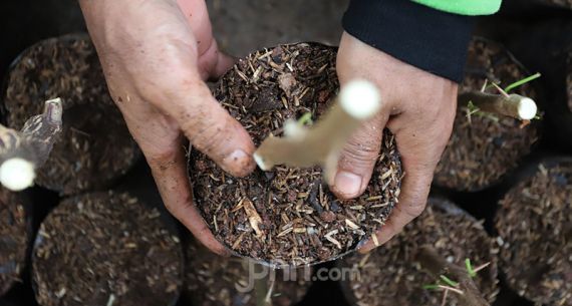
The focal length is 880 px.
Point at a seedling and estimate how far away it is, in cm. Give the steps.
Position in the image: (321, 132)
Opposite edges: (262, 169), (378, 94)
Size in the image = √((378 − 262)² + (169 − 94)²) = 138 px
Physical size ≈ 7.0 cm
Distance from the camera = focal length × physical size / size in the image = 880 × 7.0 / 138 = 44.6 cm
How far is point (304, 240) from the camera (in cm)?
57.2
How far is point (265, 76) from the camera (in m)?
0.57
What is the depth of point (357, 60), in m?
0.55
